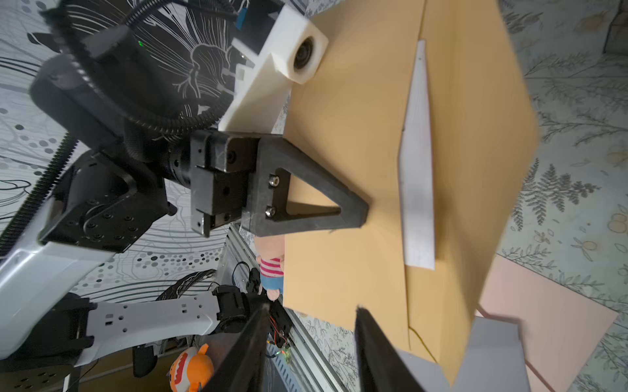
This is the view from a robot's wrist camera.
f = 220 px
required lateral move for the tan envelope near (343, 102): right
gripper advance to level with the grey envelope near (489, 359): 8.5 cm
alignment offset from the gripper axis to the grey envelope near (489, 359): 20.1 cm to the right; 17.8 cm down
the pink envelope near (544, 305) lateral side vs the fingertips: right
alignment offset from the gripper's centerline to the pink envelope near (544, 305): 24.0 cm to the right; 10.8 cm down
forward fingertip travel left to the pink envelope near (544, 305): 9.5 cm
